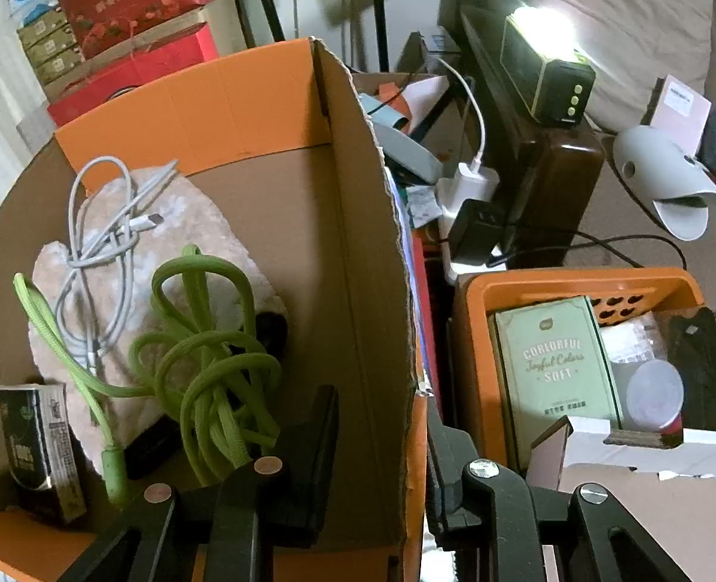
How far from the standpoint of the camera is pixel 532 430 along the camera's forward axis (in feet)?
0.678

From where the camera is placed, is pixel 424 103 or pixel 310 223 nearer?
pixel 310 223

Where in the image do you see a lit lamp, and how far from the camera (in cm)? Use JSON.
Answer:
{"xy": [550, 66], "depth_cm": 26.0}

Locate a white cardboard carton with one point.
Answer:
(681, 503)

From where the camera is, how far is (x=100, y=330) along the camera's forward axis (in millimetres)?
163

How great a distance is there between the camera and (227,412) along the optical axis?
0.118m

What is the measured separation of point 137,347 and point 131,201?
108 mm

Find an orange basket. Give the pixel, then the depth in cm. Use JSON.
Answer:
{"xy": [579, 287], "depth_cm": 26.2}

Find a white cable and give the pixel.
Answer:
(115, 253)

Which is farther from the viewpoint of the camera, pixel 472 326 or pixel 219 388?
pixel 472 326

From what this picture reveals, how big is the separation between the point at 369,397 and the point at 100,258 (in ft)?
0.566

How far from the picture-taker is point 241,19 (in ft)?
2.167

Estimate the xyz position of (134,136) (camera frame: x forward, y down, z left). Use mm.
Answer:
(236, -124, 179)

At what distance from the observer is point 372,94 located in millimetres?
620

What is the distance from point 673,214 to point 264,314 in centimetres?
61.3

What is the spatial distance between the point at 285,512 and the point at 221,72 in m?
0.263

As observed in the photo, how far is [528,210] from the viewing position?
1.170 feet

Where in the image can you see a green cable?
[203,359]

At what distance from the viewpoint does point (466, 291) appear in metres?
0.267

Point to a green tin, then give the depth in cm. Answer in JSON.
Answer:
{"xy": [555, 377], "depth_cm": 22.0}

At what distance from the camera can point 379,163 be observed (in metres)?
0.123

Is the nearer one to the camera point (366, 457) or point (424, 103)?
point (366, 457)

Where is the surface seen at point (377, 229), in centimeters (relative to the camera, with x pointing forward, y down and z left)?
(13.0, -2.2, -0.7)
